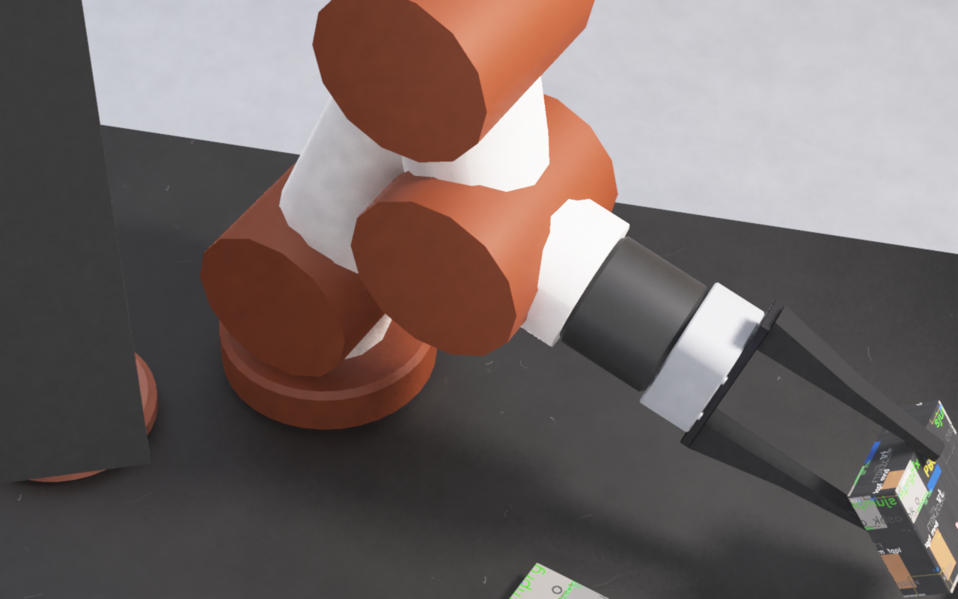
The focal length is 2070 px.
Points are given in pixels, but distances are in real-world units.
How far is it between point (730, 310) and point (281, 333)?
292mm

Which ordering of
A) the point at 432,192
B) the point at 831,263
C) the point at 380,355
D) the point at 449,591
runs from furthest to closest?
the point at 831,263 > the point at 380,355 > the point at 449,591 > the point at 432,192

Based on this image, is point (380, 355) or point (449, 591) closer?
point (449, 591)

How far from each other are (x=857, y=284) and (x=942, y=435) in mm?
281

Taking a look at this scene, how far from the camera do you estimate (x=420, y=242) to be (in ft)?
3.675

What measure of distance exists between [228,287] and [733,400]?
331 millimetres

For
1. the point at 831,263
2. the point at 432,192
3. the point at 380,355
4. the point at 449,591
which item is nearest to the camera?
the point at 432,192

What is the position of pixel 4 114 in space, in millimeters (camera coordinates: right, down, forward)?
(-211, -82, 921)

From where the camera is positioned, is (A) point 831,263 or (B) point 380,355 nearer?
(B) point 380,355

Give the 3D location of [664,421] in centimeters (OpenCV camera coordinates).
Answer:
(11.9, 7.8, 132.0)

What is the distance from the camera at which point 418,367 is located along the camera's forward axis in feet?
4.309

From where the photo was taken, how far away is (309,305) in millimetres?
1236

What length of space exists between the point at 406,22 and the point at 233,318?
0.310 m

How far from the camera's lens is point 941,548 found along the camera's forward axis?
112.2cm

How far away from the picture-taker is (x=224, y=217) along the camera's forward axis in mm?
1450

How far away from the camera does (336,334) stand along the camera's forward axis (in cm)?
123.9

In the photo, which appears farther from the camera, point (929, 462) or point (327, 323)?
point (327, 323)

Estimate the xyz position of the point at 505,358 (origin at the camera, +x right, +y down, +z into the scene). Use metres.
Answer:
(0.017, 0.038, 1.358)

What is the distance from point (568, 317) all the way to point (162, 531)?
0.295 metres

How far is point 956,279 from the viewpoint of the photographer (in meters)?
1.416

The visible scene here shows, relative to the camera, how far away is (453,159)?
1087 millimetres

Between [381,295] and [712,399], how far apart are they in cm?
19.5

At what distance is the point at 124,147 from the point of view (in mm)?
1502
